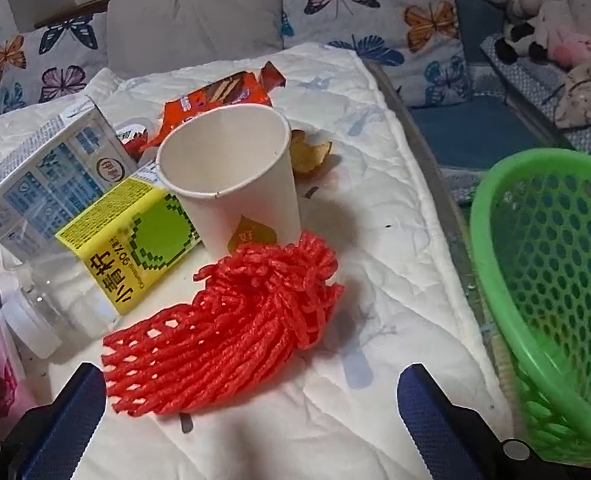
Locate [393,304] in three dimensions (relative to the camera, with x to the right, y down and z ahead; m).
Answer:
(0.053, 0.034, 0.204)

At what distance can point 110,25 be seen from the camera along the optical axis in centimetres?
105.6

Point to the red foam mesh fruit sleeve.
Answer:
[230, 327]

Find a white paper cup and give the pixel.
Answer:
(236, 175)

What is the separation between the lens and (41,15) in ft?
4.381

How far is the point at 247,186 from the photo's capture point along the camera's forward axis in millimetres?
155

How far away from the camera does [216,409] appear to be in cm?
16.6

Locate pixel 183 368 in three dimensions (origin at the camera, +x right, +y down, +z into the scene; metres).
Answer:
(-0.047, 0.055, 0.157)

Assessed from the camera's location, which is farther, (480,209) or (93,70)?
(93,70)

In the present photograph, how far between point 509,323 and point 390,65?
105.3cm

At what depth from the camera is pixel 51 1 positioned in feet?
4.568

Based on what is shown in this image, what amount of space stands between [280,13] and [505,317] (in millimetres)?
1128

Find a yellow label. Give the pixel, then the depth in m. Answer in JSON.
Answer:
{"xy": [115, 258], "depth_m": 0.195}

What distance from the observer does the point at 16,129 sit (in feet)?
1.661

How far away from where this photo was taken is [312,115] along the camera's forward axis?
1.265 ft

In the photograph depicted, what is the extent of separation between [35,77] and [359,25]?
107.9 cm

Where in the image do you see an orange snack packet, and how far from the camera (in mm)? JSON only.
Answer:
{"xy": [223, 96], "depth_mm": 267}

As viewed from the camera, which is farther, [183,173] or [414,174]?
[414,174]

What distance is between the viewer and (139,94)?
50.3 centimetres

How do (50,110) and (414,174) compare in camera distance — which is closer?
(414,174)

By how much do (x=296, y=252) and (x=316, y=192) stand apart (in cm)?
12.4
